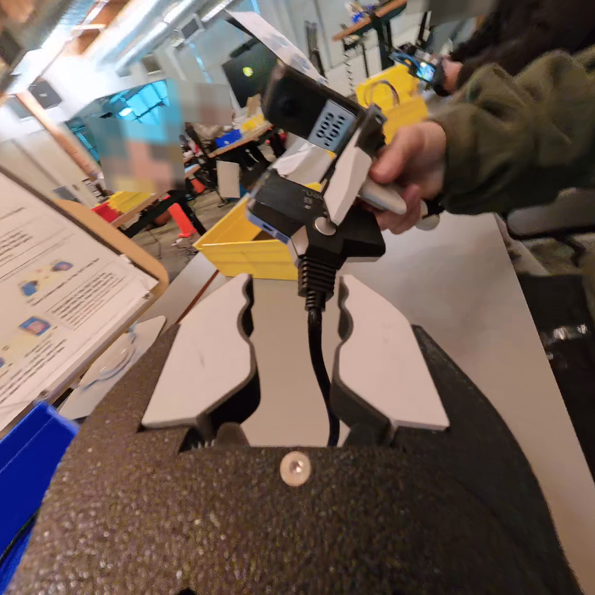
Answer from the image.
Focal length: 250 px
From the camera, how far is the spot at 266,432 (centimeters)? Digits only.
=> 29.4
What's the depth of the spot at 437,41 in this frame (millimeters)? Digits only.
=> 2344
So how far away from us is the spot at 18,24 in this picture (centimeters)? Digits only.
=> 331.7
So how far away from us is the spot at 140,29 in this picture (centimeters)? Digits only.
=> 484.3
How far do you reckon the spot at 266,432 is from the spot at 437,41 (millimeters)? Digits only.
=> 3548
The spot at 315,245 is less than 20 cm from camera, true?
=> yes
